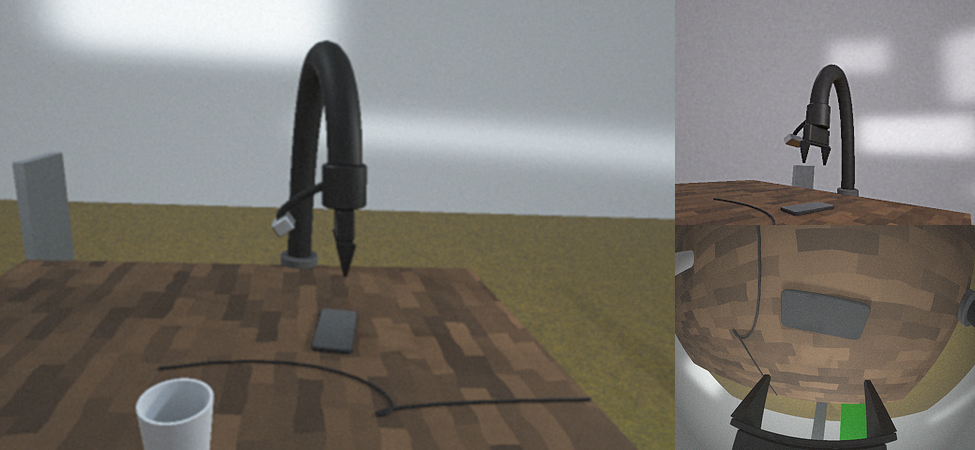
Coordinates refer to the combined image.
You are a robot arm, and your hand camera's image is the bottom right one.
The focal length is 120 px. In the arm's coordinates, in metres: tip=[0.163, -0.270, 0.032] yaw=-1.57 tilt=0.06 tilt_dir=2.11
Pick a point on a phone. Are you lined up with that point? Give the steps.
Phone: pixel (823, 313)
Going straight down, the gripper lands at: (826, 320)
Offset right in the picture ≈ -0.004 m
Offset up in the picture ≈ 0.012 m
Picture right, in the arm's axes = (cos(yaw), sin(yaw)) = (cos(-1.57), sin(-1.57)) = (0.001, -1.000)
Picture up, in the arm's axes = (-sin(yaw), cos(yaw)) = (1.000, 0.001)
Move = offset right × picture right + offset up × picture up = -0.004 × (0.001, -1.000) + 0.012 × (1.000, 0.001) = (0.012, 0.004) m
Goal = tip + move = (0.163, -0.270) + (0.012, 0.004) = (0.175, -0.266) m
Distance to move = √(0.012² + 0.004²) = 0.013 m
Lined up (within 0.02 m)? 0.013 < 0.02, so yes
